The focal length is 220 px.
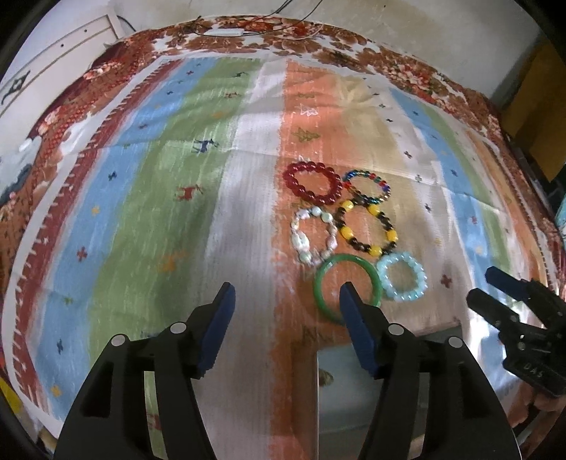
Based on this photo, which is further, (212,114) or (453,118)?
(453,118)

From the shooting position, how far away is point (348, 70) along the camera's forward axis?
49.1cm

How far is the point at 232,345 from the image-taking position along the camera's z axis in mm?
162

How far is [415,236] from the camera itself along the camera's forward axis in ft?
0.832

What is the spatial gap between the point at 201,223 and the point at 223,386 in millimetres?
156

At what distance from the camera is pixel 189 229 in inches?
8.06

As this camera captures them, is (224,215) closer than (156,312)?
No

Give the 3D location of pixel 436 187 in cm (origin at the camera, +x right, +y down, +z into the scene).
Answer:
(25.8, -8.0, 30.5)

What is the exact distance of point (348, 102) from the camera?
1.272ft

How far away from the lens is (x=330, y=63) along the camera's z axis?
491 millimetres

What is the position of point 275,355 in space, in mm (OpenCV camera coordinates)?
(-10, 104, 166)

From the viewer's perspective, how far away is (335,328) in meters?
0.188

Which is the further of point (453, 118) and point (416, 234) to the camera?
point (453, 118)

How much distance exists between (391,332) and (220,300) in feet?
0.253

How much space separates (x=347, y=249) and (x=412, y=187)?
0.559ft

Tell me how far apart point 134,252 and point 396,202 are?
1.077ft

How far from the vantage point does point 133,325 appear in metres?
0.148

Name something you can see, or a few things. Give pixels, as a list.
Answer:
- green bangle [319, 285]
- bed [318, 42]
- red beaded bracelet [311, 182]
- pearly bracelet [313, 235]
- multicoloured beaded bracelet [368, 186]
- yellow-and-black beaded bracelet [368, 226]
